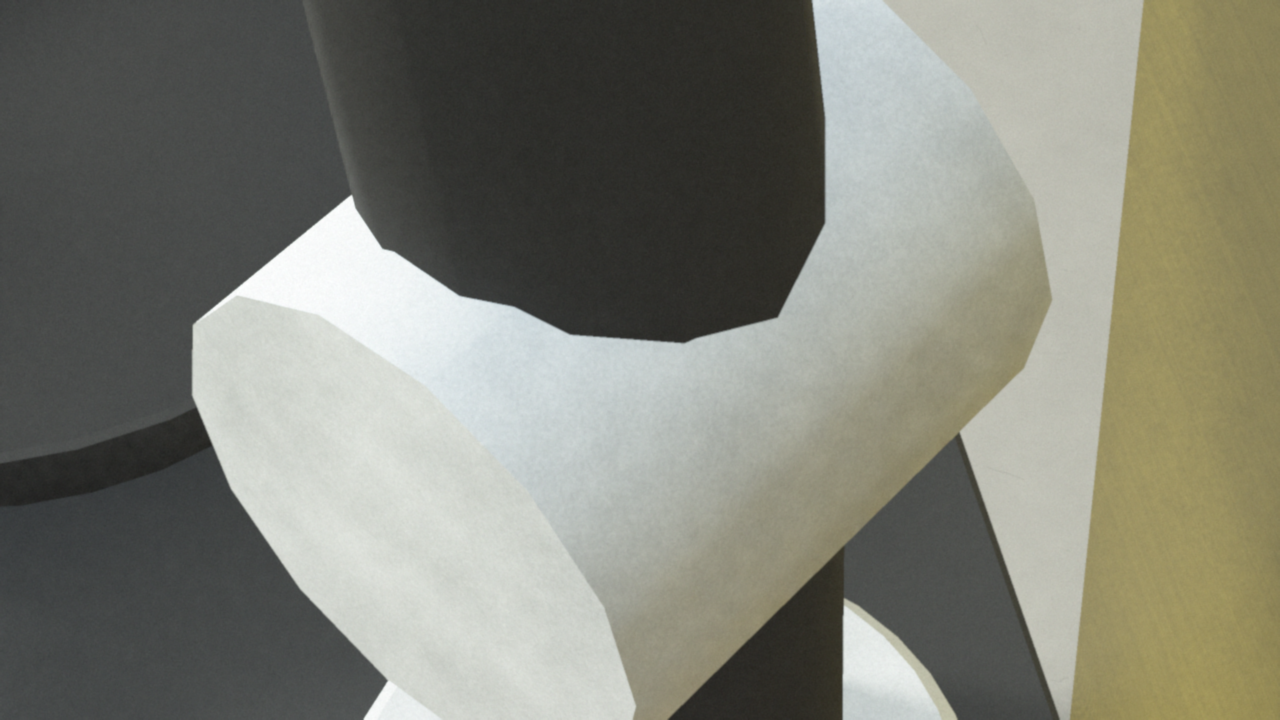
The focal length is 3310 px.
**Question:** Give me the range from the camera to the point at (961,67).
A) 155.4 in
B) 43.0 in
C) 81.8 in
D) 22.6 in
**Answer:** C

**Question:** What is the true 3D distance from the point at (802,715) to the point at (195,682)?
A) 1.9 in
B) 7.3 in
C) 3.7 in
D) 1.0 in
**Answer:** B

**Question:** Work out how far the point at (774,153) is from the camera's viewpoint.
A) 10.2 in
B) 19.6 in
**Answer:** B

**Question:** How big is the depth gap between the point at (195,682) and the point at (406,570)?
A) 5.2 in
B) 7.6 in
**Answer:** B

